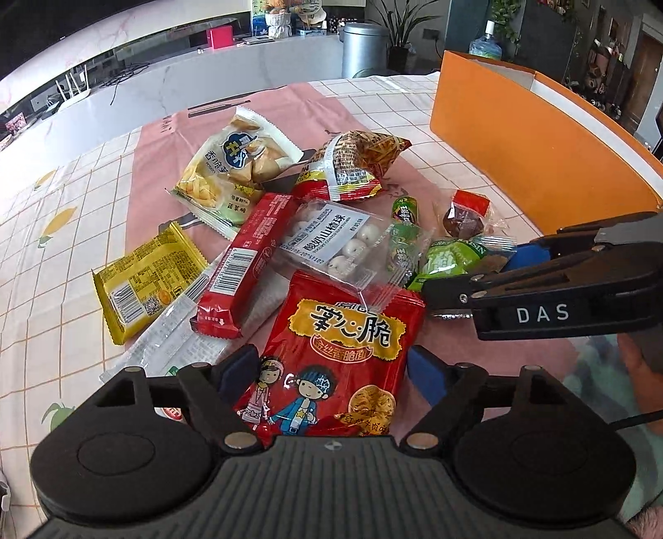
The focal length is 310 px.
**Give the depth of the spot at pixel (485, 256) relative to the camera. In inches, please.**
I'd say 6.8 in.

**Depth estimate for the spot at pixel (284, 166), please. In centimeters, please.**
The depth is 23.3 cm.

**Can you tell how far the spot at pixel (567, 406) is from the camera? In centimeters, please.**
The spot at pixel (567, 406) sits about 6.0 cm away.

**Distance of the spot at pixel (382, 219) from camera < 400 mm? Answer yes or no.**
Yes

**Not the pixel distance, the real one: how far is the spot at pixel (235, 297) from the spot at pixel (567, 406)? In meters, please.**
I get 0.163 m.

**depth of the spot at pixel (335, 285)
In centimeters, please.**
Depth: 18.2 cm.

